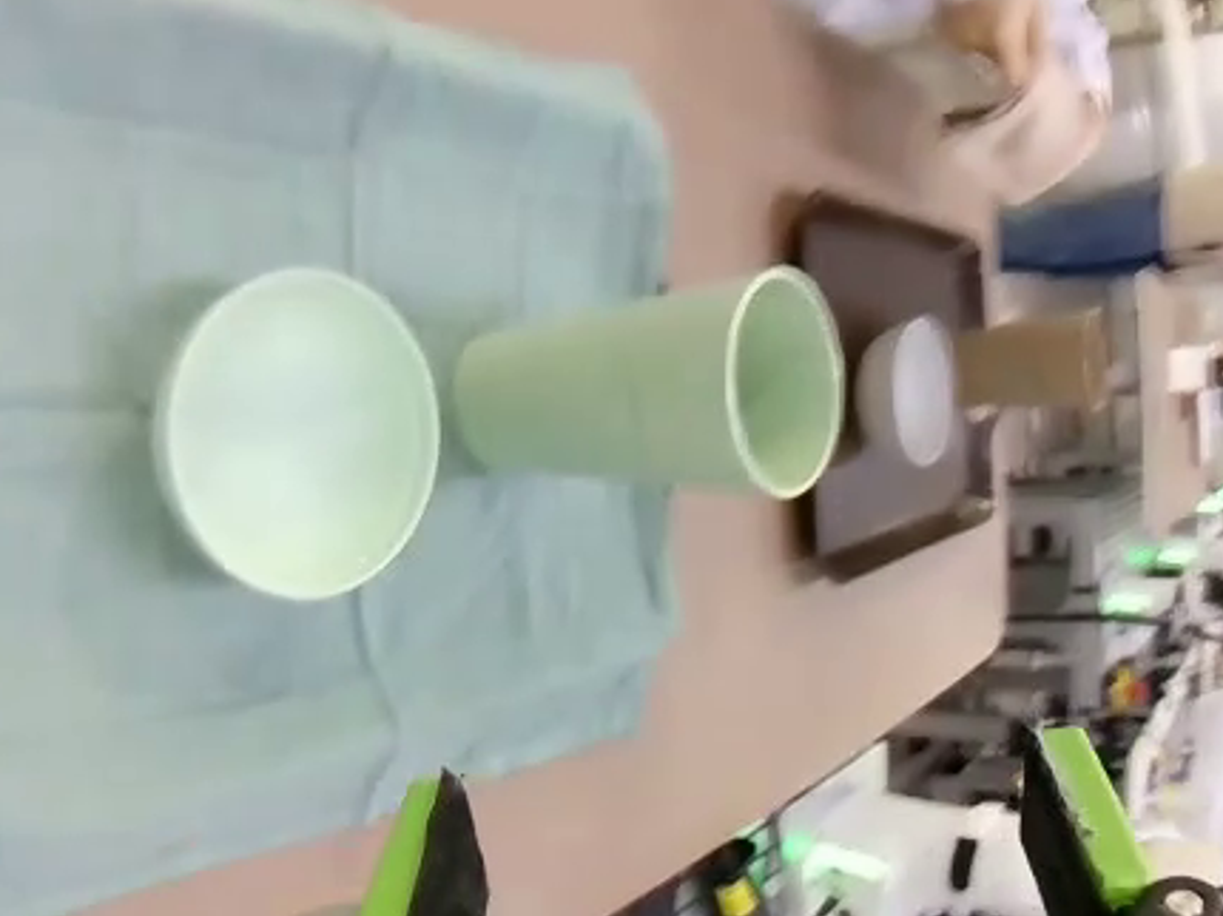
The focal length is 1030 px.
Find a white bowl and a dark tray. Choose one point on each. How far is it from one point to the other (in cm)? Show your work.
White bowl: pixel (911, 365), depth ≈ 78.1 cm
Dark tray: pixel (885, 271), depth ≈ 84.2 cm
Gap in the image plane ≈ 8.1 cm
Depth gap = 84.2 − 78.1 = 6.1 cm
Total distance = √(gap in the image plane² + depth gap²) = √(8.1² + 6.1²) = 10.1 cm
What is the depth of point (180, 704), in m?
0.353
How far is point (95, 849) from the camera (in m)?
0.324
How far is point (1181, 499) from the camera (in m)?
2.295
